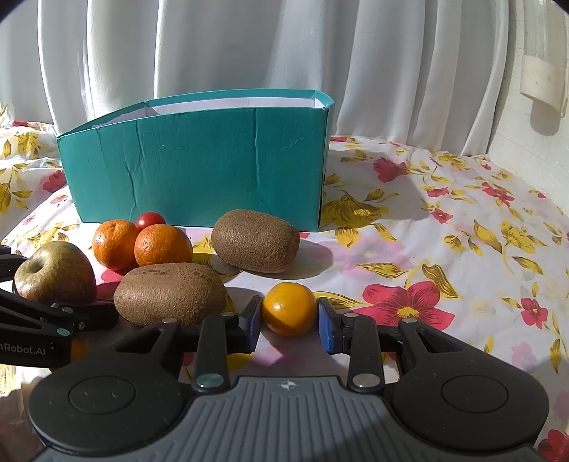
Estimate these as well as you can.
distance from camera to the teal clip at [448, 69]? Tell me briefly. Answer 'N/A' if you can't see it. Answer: N/A
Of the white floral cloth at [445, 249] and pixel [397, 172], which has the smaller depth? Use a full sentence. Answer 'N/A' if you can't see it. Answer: Measured from the camera, the closer of the white floral cloth at [445, 249] and pixel [397, 172] is the white floral cloth at [445, 249].
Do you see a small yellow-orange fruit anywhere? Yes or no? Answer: Yes.
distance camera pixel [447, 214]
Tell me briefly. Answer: From the lens, pixel [447, 214] is about 269mm away.
